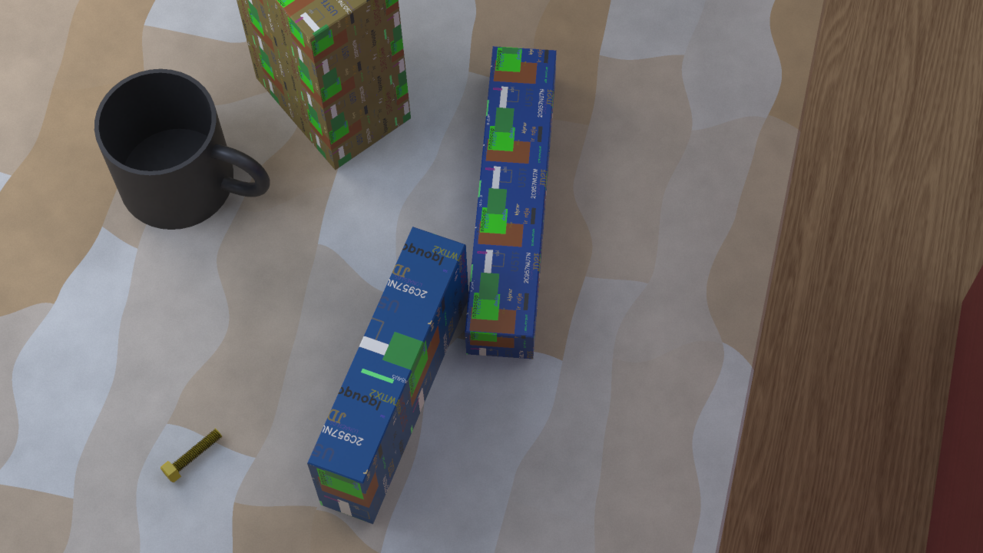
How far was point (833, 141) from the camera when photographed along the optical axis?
1.956m

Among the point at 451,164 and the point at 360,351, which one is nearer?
the point at 360,351

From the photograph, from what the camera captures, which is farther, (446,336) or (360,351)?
(446,336)

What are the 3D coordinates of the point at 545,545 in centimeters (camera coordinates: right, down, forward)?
(3.4, 17.1, 113.9)

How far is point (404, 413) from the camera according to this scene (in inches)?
44.24

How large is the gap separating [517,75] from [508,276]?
153 millimetres

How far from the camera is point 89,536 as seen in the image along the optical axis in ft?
3.758

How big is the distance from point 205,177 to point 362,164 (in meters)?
0.117

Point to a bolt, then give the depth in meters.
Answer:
[189,456], 1.158 meters

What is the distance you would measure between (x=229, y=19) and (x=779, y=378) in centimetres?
77.9

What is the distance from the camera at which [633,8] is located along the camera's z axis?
1307 mm

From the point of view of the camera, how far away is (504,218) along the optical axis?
1194 millimetres

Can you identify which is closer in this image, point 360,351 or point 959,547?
point 360,351

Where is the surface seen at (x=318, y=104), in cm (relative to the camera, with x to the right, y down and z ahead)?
(-11.4, -11.3, 118.1)

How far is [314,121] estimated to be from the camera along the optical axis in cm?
121.8

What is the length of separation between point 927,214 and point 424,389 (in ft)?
3.023

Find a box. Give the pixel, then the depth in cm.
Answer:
(511, 204), 119.8 cm

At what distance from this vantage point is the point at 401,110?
1252mm

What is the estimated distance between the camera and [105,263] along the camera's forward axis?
1226 millimetres
